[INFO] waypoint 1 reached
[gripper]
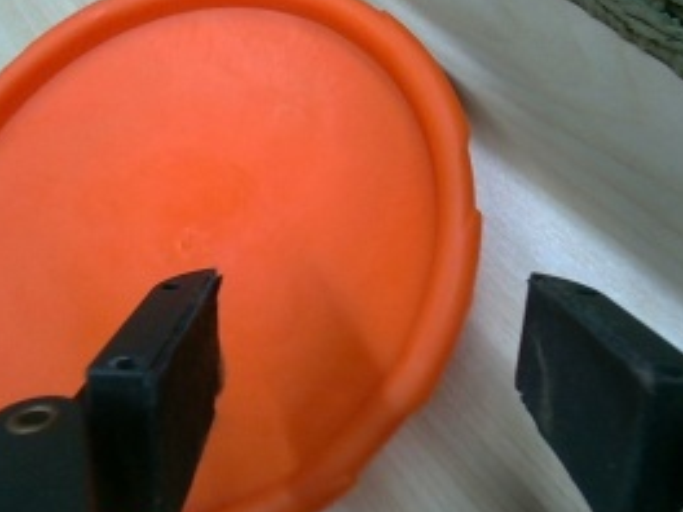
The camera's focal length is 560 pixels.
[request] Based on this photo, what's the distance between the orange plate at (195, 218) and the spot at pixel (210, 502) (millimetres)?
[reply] About 70 mm, straight-line.
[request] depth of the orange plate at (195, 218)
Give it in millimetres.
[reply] About 146 mm.
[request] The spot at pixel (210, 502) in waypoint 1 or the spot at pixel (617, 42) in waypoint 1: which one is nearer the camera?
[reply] The spot at pixel (210, 502) in waypoint 1 is nearer the lens.
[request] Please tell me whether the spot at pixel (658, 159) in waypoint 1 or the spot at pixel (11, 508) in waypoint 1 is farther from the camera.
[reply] the spot at pixel (658, 159) in waypoint 1
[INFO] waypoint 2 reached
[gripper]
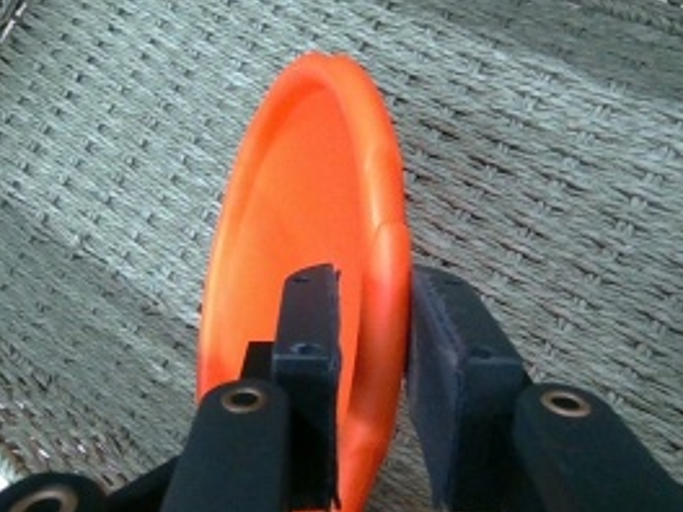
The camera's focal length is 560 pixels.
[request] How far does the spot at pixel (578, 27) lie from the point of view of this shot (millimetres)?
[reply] Approximately 225 mm.
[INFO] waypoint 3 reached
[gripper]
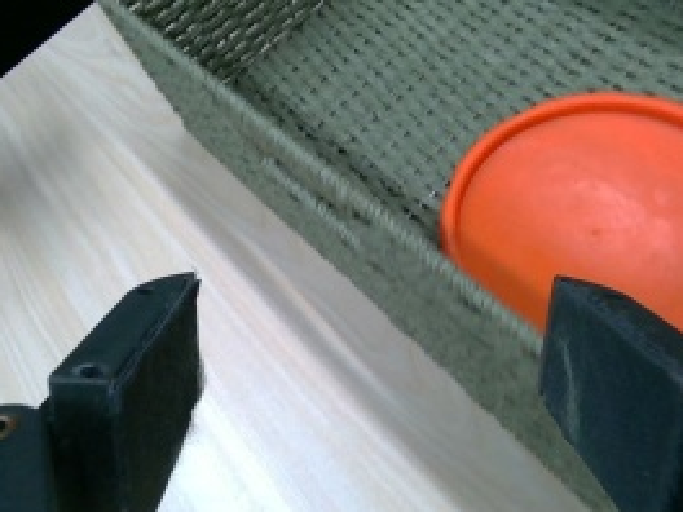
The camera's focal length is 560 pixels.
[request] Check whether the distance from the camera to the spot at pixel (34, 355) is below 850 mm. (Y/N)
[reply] Y
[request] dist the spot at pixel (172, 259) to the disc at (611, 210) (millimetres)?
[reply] Roughly 259 mm in a straight line.
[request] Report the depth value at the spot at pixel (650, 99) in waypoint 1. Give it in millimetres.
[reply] The spot at pixel (650, 99) in waypoint 1 sits about 138 mm away.
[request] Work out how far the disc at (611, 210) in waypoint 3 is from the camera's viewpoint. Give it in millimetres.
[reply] The depth is 280 mm.
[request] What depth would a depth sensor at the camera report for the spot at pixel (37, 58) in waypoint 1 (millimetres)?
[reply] Around 152 mm.
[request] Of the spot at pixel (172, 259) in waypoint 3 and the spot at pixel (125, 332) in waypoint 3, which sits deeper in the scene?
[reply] the spot at pixel (172, 259) in waypoint 3
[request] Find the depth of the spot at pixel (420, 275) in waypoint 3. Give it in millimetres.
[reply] Its depth is about 197 mm.
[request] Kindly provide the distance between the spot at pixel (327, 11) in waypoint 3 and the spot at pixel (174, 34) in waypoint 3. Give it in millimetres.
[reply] ~123 mm
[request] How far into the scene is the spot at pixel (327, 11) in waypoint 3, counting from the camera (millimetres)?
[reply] About 428 mm.
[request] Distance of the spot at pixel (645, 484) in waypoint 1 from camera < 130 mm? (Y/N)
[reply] Y
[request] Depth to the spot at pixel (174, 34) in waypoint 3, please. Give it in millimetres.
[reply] It's about 365 mm away.
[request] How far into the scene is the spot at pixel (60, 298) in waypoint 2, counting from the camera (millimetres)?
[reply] It's 256 mm away.
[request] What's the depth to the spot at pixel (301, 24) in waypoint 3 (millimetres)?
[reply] 428 mm or so.
